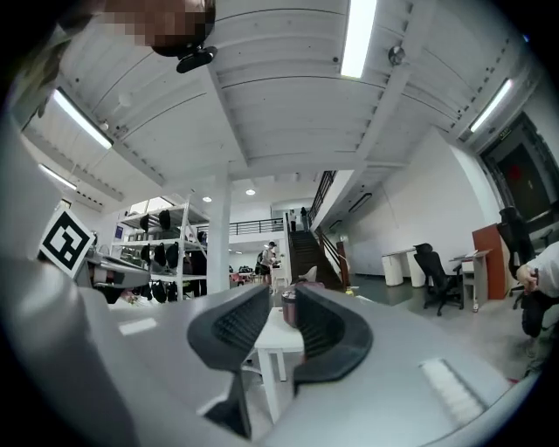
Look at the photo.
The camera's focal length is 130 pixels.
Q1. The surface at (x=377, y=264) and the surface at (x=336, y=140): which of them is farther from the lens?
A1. the surface at (x=377, y=264)

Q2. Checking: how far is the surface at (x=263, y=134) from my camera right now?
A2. approx. 1.69 meters

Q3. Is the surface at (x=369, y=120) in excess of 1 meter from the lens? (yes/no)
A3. yes

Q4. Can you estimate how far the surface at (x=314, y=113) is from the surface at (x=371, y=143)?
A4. approx. 1.03 meters

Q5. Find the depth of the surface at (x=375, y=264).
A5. approx. 3.60 meters

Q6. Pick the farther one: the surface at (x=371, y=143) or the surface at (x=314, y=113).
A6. the surface at (x=371, y=143)

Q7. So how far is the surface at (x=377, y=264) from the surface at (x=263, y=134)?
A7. approx. 4.55 meters

